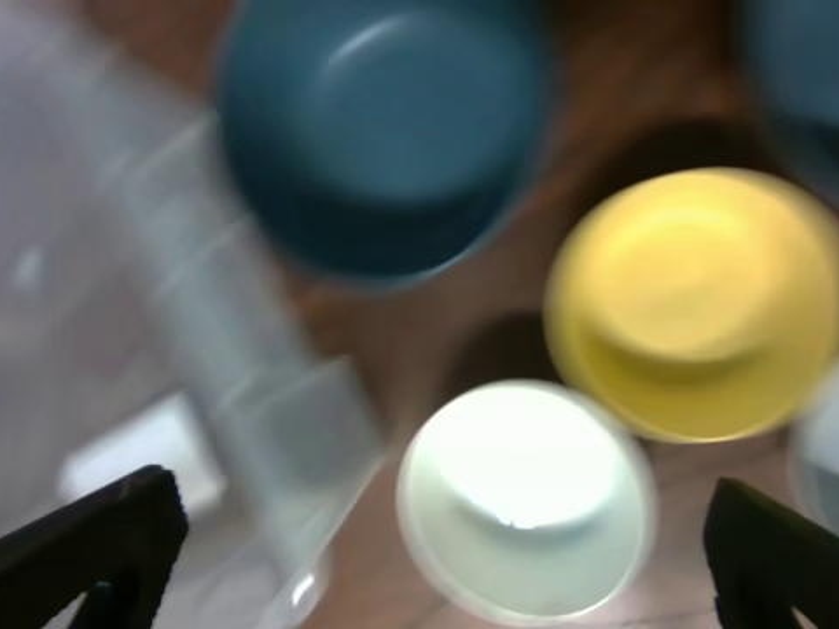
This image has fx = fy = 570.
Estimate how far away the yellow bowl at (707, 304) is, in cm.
25.7
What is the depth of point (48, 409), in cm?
40.0
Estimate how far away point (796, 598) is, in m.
0.071
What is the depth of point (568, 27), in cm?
29.2
